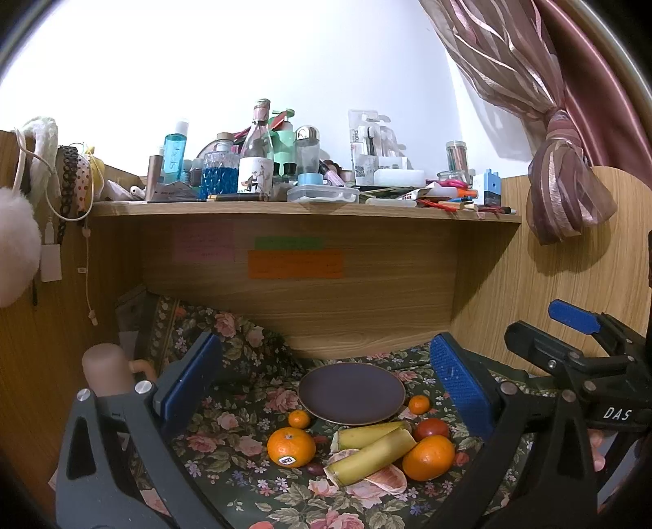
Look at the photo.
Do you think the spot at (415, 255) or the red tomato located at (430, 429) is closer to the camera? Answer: the red tomato located at (430, 429)
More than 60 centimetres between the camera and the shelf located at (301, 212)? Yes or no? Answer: no
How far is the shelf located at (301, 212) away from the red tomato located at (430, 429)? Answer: 34.3 centimetres
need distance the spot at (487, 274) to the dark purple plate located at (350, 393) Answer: 39.7 centimetres
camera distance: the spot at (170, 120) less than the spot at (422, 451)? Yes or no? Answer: no
